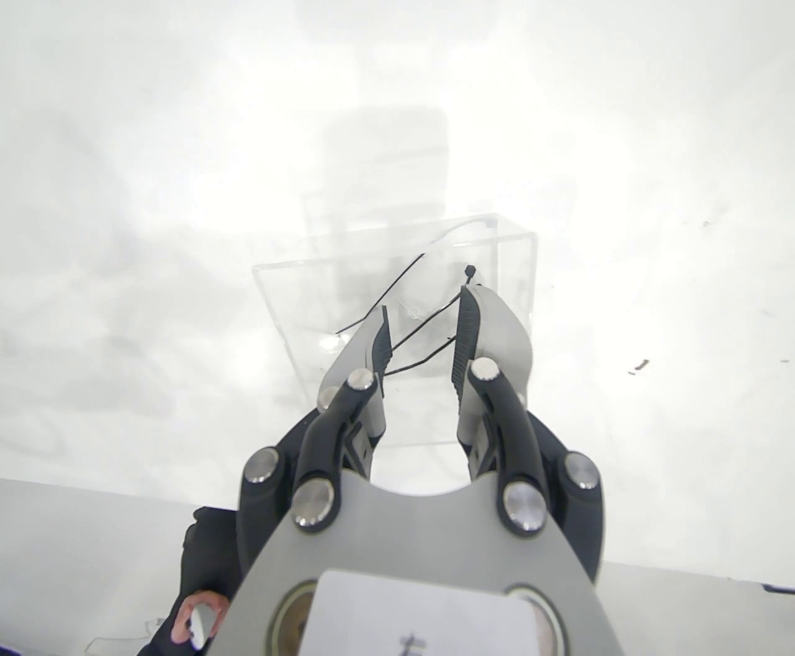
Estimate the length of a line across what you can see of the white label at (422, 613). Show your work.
Physical span ≈ 3.7 cm
Endpoints: (310, 613), (533, 613)
Span in the image = 533 − 310 = 223 px
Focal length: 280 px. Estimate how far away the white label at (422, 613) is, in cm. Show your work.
Depth = focal length × physical span ÷ span in the image = 280 × 3.7 ÷ 223 = 4.6 cm
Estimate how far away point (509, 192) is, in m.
0.118
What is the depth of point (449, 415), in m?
0.177
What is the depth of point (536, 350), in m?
0.153
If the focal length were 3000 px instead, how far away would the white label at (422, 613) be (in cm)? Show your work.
Depth = focal length × physical span ÷ span in the image = 3000 × 3.7 ÷ 223 = 49.8 cm
